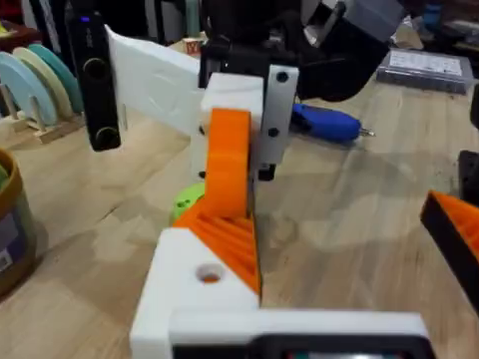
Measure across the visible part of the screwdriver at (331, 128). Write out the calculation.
Real size ≈ 4.7 cm
Endpoints: (329, 141), (336, 110)
Size in the image = sqrt((336 - 329)^2 + (141 - 110)^2) = 32 px
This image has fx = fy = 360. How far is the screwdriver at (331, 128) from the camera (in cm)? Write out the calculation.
Distance = focal length * real size / size in the image = 360 * 4.7 / 32 = 52.9 cm
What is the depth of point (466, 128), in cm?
63.3
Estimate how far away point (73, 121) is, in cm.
56.2
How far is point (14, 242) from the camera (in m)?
0.31
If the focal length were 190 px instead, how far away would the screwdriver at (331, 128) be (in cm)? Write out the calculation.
Distance = focal length * real size / size in the image = 190 * 4.7 / 32 = 27.9 cm
